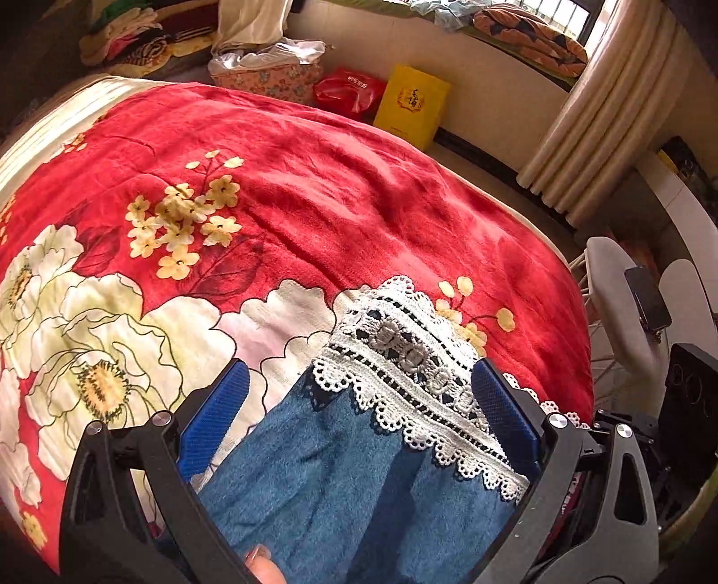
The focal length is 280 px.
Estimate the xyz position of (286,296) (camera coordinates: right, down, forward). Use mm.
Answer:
(-41, 5, 154)

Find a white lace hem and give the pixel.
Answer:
(404, 381)

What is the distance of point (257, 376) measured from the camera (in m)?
0.129

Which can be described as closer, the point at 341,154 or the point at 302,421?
the point at 302,421

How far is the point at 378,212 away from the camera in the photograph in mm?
203

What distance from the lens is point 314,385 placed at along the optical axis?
0.116 m

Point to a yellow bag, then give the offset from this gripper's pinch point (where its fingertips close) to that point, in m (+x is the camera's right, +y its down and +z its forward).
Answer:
(409, 106), offset (0.230, -0.833, 0.893)

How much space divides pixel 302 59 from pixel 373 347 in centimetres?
127.2

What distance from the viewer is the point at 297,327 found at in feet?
0.481

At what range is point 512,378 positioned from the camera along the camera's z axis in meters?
0.157

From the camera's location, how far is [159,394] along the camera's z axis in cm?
10.9

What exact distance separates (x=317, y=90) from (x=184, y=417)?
1.399m

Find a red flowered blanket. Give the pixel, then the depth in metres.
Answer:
[313,202], 0.180 metres

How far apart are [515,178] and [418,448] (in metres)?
1.439

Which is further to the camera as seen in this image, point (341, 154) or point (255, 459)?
point (341, 154)

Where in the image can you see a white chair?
(624, 296)

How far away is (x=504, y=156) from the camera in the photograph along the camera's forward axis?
1128 mm

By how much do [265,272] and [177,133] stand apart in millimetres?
217

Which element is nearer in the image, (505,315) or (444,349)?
(444,349)

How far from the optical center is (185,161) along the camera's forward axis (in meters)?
0.191

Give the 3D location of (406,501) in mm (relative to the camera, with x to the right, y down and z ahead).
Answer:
(23, 101, 101)
